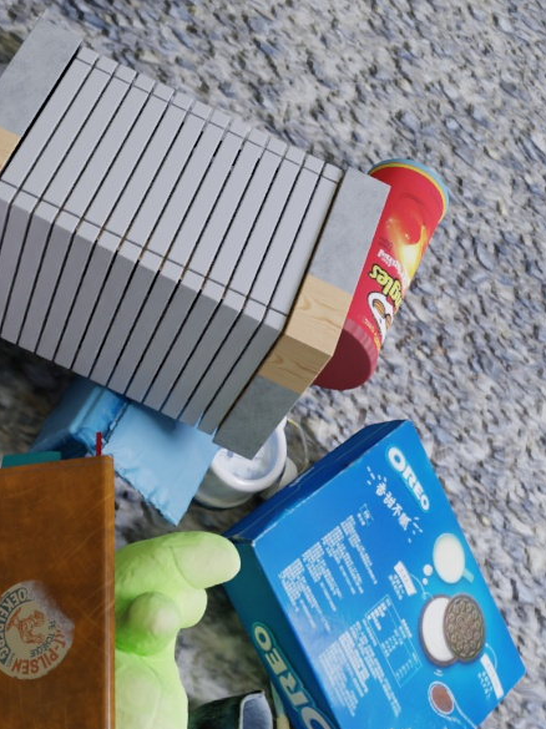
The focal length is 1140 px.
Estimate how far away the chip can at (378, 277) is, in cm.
99.1
